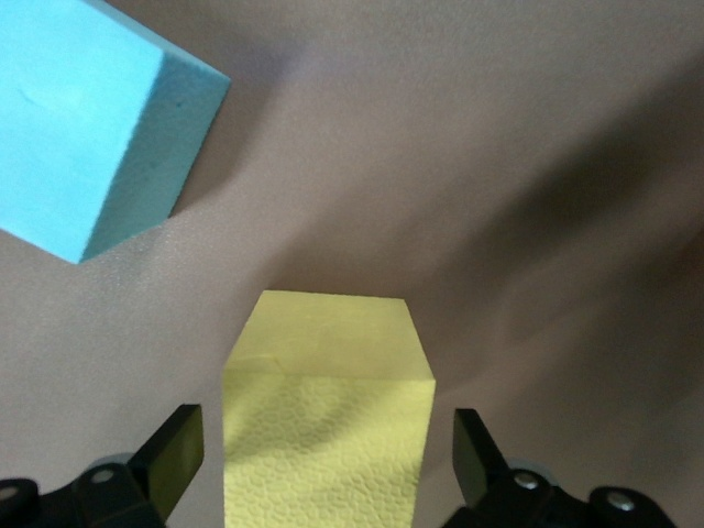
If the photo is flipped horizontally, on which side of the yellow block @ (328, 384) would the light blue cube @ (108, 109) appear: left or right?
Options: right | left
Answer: right
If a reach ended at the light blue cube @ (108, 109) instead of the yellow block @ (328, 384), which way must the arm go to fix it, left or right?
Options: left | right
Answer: right
